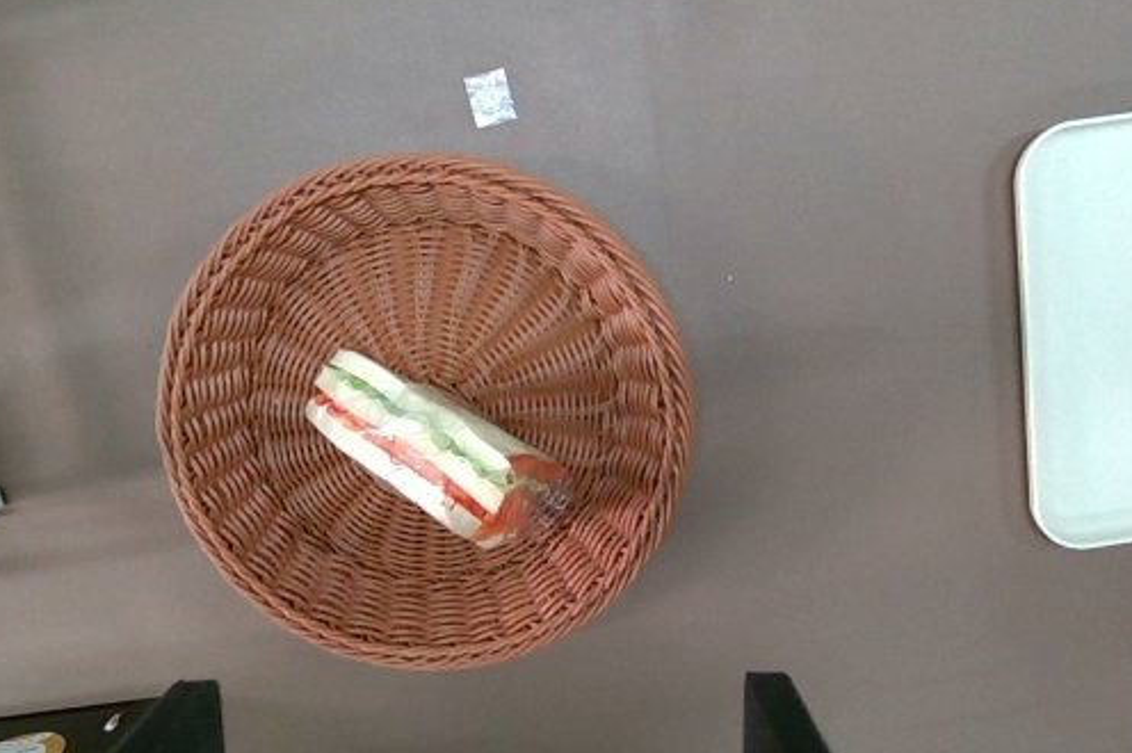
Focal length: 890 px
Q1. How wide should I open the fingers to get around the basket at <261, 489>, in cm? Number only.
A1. 29.5

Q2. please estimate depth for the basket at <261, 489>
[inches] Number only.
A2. 21.0

